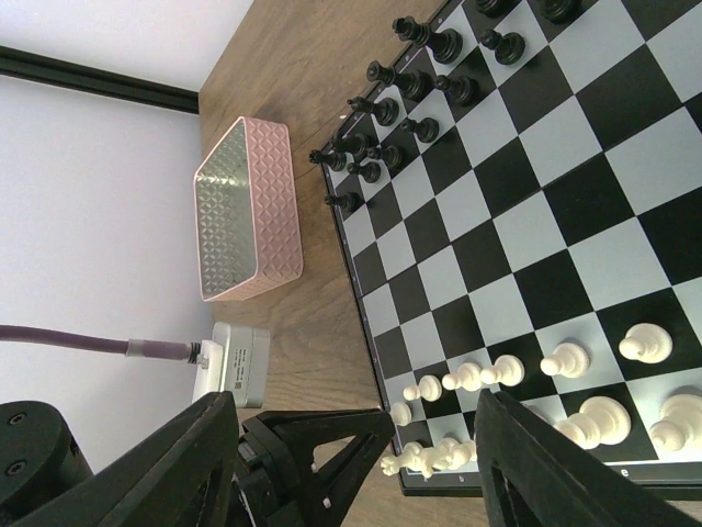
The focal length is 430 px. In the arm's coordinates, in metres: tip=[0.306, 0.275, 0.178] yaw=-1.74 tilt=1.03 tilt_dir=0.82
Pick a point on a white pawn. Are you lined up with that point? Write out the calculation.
White pawn: pixel (647, 343)
Going straight down, the gripper lands at: (637, 357)
Offset right in the image ≈ 0.008 m
Offset up in the image ≈ 0.007 m
Image right, in the arm's axes = (cos(yaw), sin(yaw)) = (cos(-1.74), sin(-1.74)) = (-0.168, -0.986)
Image up, in the arm's axes = (-sin(yaw), cos(yaw)) = (0.986, -0.168)
Move = offset right · image right + offset up · image up = 0.008 · (-0.168, -0.986) + 0.007 · (0.986, -0.168) = (0.006, -0.009) m
Target = tip + move = (0.306, 0.275) + (0.006, -0.009) = (0.312, 0.266) m
Length of the move = √(0.006² + (-0.009)²) = 0.011 m
Lined up (within 0.02 m)? 0.011 < 0.02, so yes
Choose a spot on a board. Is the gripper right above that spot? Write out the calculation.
Board: pixel (524, 233)
Going straight down, the gripper lands at: (637, 357)
Offset right in the image ≈ -0.049 m
Offset up in the image ≈ 0.057 m
Image right, in the arm's axes = (cos(yaw), sin(yaw)) = (cos(-1.74), sin(-1.74)) = (-0.168, -0.986)
Image up, in the arm's axes = (-sin(yaw), cos(yaw)) = (0.986, -0.168)
Move = offset right · image right + offset up · image up = -0.049 · (-0.168, -0.986) + 0.057 · (0.986, -0.168) = (0.064, 0.039) m
Target = tip + move = (0.306, 0.275) + (0.064, 0.039) = (0.370, 0.314) m
Length of the move = √(0.064² + 0.039²) = 0.075 m
Lined up (within 0.02 m)? 0.075 ≥ 0.02, so no
